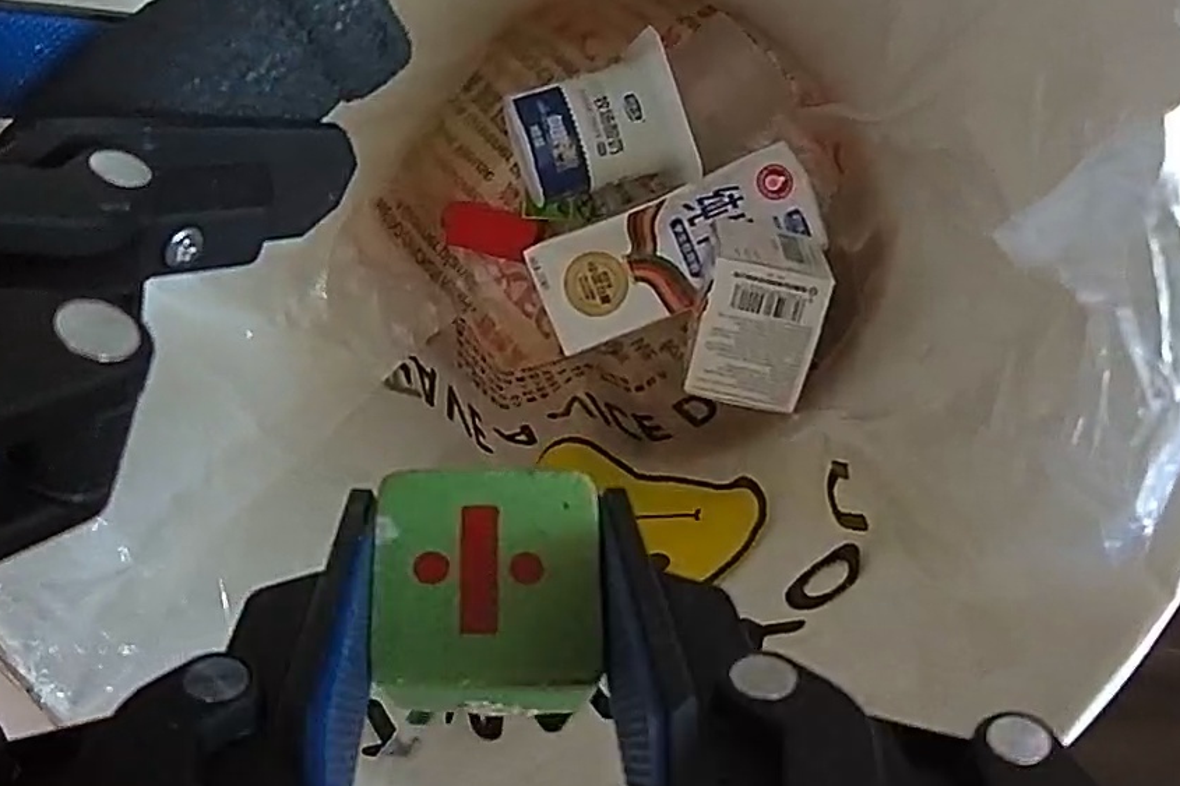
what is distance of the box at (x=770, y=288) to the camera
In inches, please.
11.5 inches
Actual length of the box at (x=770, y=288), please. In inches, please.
2.6 inches
